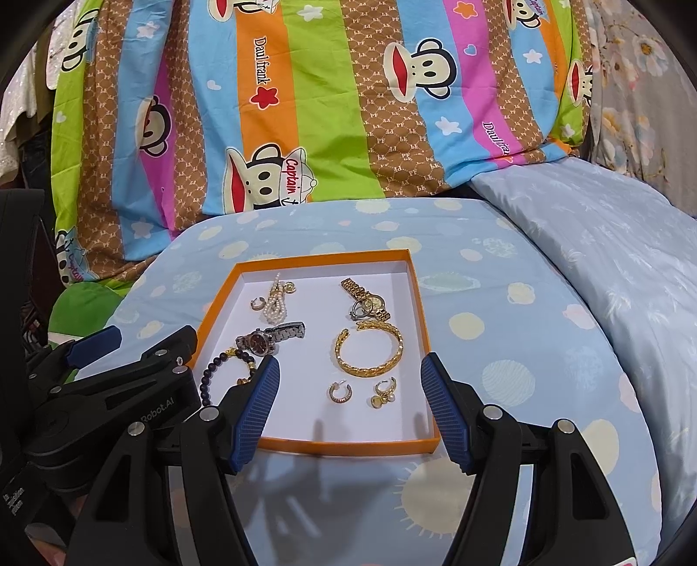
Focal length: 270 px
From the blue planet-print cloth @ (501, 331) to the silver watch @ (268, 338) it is 21.8 cm.
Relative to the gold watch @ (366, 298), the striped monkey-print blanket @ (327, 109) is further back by 23.6 cm.
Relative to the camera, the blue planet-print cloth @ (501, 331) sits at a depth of 22.7 cm.
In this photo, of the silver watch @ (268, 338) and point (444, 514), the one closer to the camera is point (444, 514).
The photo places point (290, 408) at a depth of 19.6 cm.
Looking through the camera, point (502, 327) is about 23.1 cm away.
